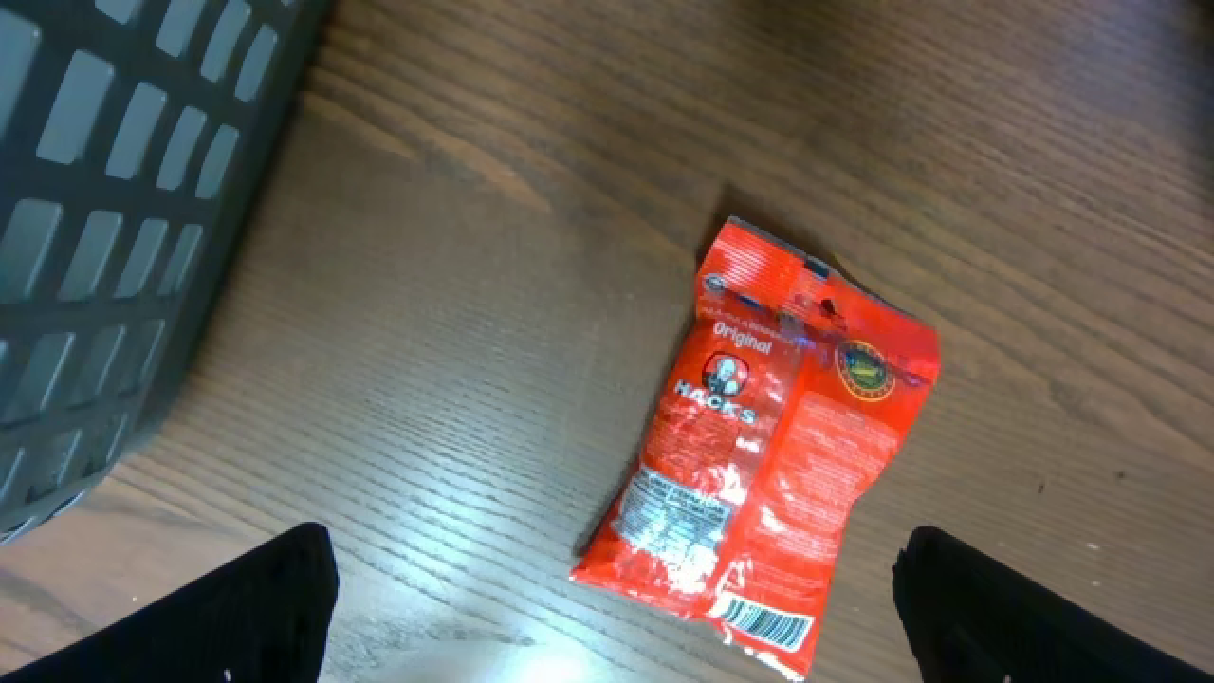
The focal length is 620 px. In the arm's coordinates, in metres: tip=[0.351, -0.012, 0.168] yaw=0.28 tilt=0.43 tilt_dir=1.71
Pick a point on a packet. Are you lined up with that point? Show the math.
Packet: at (807, 367)
Spot straight below the gripper: (582, 406)
Error right in the picture ≈ 0.089 m
Error up in the picture ≈ 0.020 m
Picture right, in the arm's axes = (cos(yaw), sin(yaw)) = (cos(0.28), sin(0.28)) = (0.961, 0.276)
Picture up, in the arm's axes = (-sin(yaw), cos(yaw)) = (-0.276, 0.961)
Move = error right × picture right + error up × picture up = 0.089 × (0.961, 0.276) + 0.020 × (-0.276, 0.961) = (0.080, 0.044) m
Goal = tip + move = (0.351, -0.012) + (0.080, 0.044) = (0.431, 0.032) m
Length of the move = √(0.080² + 0.044²) = 0.091 m
Lined up (within 0.02 m)? 0.091 ≥ 0.02, so no
